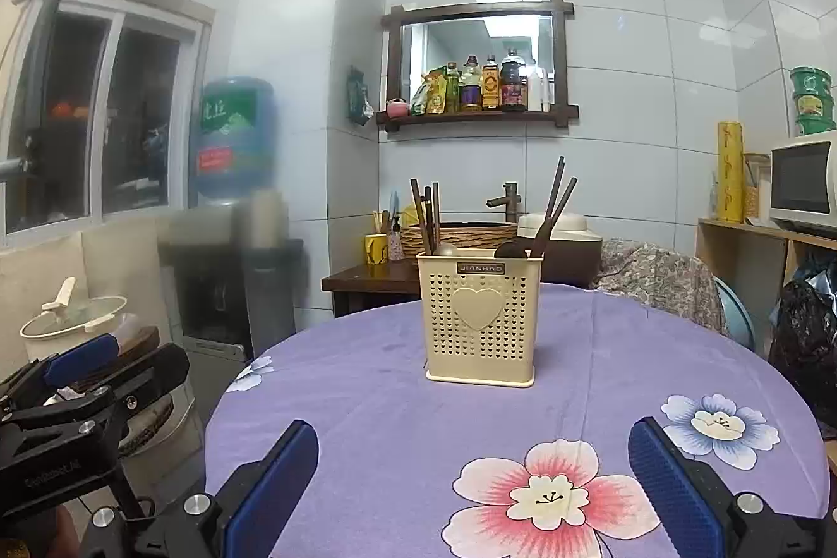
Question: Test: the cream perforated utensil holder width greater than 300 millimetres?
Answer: No

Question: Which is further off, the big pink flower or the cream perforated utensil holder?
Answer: The cream perforated utensil holder

